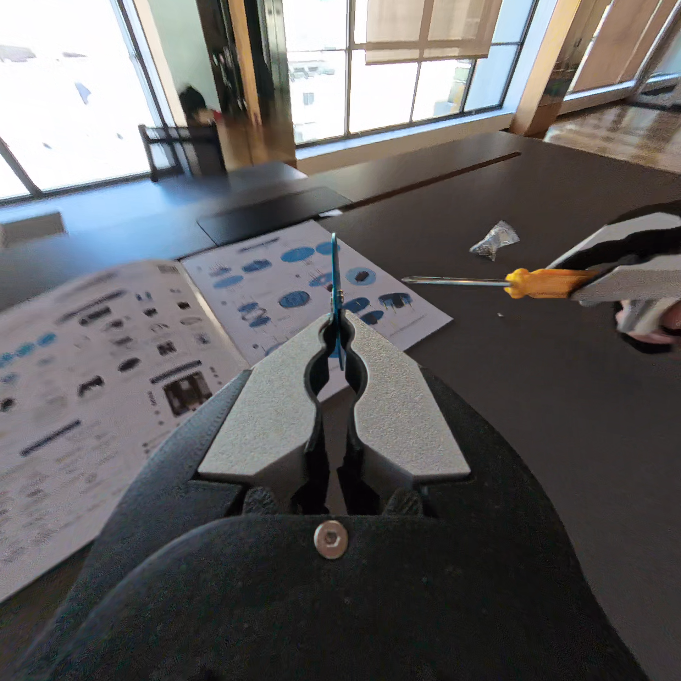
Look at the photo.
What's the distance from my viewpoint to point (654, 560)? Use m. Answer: 0.179m
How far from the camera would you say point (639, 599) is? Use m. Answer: 0.167m
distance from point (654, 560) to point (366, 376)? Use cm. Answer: 24.3cm
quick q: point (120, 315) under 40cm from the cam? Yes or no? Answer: Yes
